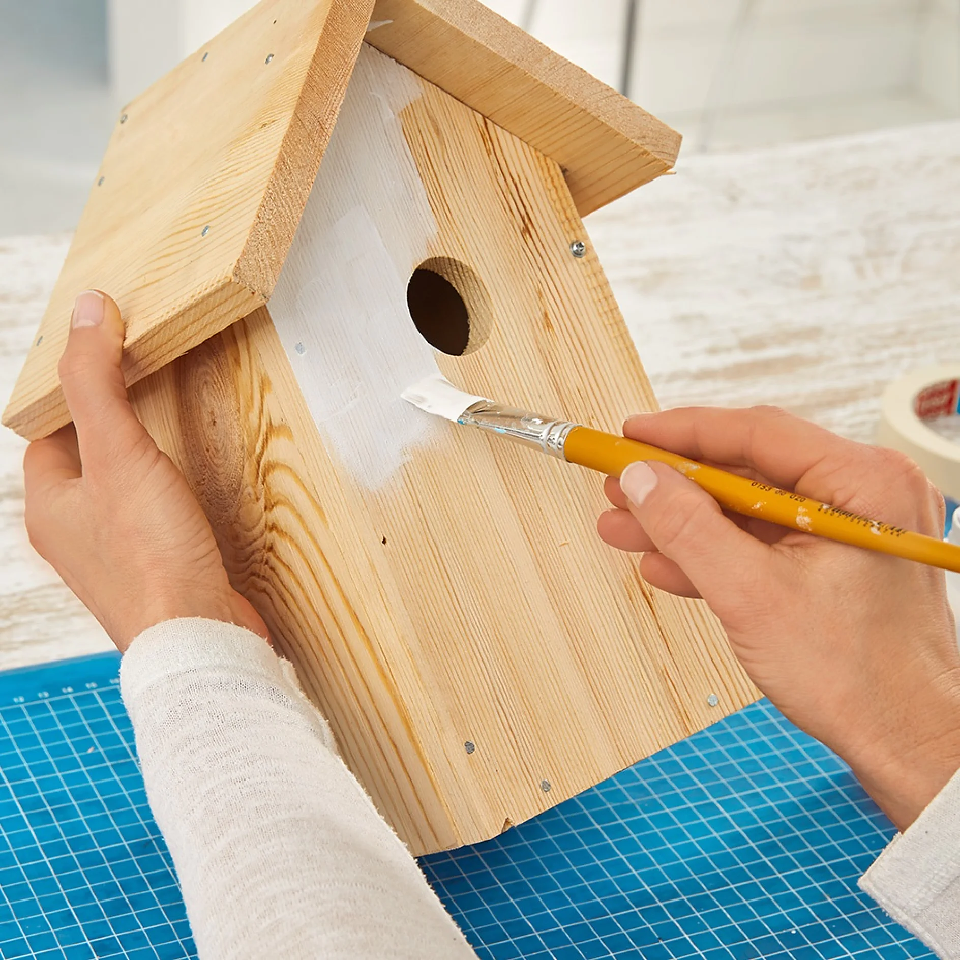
the birdhouse front panel measured width: 15.4 centimeters.
the birdhouse front panel len: 27.0 centimeters.
